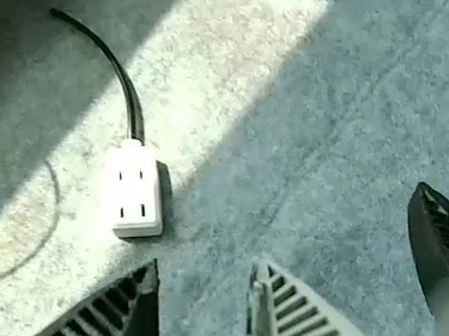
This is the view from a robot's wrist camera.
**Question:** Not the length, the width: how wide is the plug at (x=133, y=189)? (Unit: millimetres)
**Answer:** Approximately 31 millimetres.

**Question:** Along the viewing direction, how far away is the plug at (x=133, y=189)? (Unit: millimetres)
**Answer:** 305 millimetres.

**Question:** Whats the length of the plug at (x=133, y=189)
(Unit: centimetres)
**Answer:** It's about 6.0 centimetres long.

